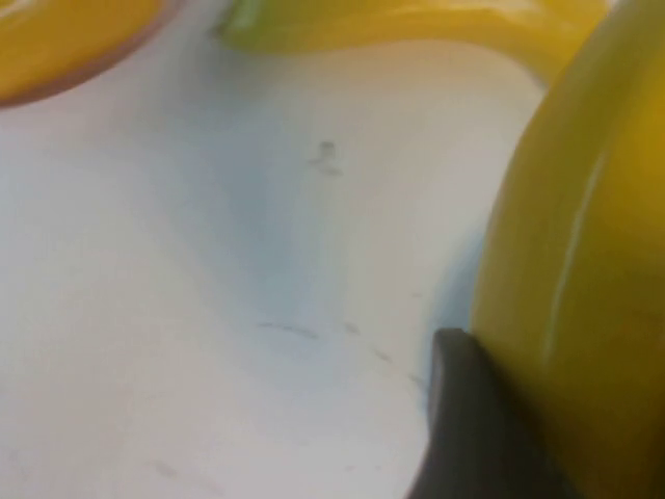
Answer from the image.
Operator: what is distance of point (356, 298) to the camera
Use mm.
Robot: 271 mm.
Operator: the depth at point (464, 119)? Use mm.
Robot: 290 mm.
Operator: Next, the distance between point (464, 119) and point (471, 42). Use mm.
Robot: 37 mm.
